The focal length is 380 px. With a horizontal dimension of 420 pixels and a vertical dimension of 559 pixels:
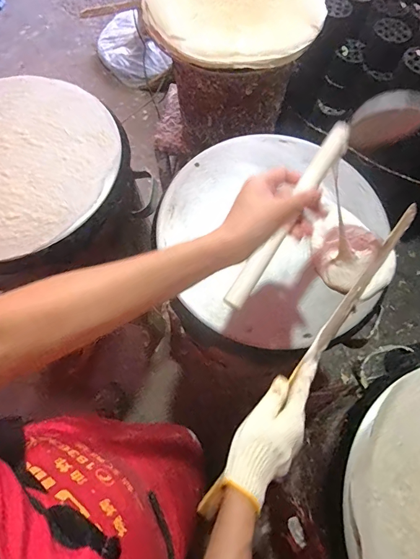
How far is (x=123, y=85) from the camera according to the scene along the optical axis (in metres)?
1.695

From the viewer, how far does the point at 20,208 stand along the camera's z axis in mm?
617

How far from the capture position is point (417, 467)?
50.0 centimetres

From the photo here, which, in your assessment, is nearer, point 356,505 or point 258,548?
point 356,505

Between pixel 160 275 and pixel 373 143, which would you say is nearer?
pixel 160 275

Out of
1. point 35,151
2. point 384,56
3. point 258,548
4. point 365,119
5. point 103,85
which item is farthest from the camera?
point 103,85

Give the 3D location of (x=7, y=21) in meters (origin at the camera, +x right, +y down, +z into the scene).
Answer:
(-1.031, -1.321, 1.857)

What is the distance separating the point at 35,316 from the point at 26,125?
488 mm

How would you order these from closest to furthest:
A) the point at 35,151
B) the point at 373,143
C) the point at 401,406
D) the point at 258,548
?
the point at 373,143, the point at 401,406, the point at 35,151, the point at 258,548

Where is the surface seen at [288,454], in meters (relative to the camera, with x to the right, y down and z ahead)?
(0.090, 0.192, 0.448)

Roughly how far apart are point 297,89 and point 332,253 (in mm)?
792

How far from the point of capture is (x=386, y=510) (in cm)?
48.2

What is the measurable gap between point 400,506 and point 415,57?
98.3 centimetres

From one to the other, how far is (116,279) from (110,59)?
1673 mm

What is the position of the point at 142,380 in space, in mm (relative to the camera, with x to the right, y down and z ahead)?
(-221, 329, 1341)

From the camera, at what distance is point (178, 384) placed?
134.8 centimetres

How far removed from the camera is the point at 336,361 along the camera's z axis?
4.741ft

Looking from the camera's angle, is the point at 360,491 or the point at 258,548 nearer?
the point at 360,491

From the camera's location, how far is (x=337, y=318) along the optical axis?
54.7 cm

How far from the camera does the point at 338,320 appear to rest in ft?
1.801

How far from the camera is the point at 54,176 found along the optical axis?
2.078ft

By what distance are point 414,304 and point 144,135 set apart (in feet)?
4.205

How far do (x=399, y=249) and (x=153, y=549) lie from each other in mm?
1342
